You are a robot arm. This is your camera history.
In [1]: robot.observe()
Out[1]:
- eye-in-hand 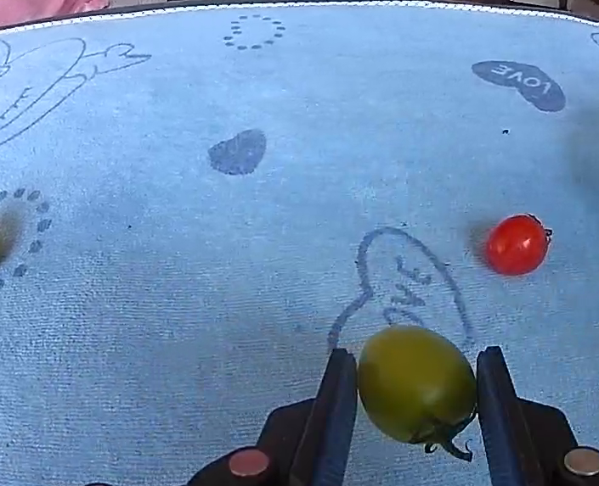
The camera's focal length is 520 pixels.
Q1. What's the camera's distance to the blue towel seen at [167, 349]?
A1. The camera's distance to the blue towel seen at [167, 349] comes out to 192 mm.

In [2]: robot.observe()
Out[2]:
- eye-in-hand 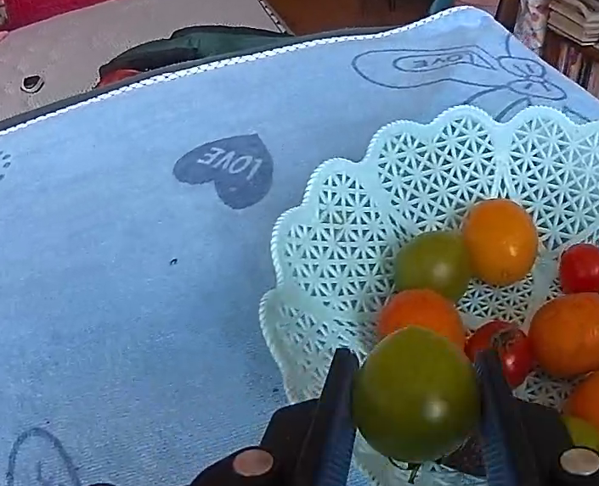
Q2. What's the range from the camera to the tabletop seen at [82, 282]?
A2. From the viewpoint of this photo, the tabletop seen at [82, 282] is 271 mm away.

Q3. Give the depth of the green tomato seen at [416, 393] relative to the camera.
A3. Looking through the camera, the green tomato seen at [416, 393] is about 100 mm away.

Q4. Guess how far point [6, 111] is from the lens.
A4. Measured from the camera, point [6, 111] is 1228 mm away.

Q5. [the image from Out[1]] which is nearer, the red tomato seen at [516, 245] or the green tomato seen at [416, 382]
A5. Between the red tomato seen at [516, 245] and the green tomato seen at [416, 382], the one more in the foreground is the green tomato.

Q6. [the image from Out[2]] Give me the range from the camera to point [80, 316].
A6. Point [80, 316] has a depth from the camera of 254 mm.

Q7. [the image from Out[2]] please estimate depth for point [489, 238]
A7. By my estimate, point [489, 238] is 224 mm from the camera.

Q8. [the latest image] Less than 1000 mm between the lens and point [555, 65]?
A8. No.

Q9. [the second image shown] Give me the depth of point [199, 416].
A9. In camera coordinates, point [199, 416] has a depth of 212 mm.

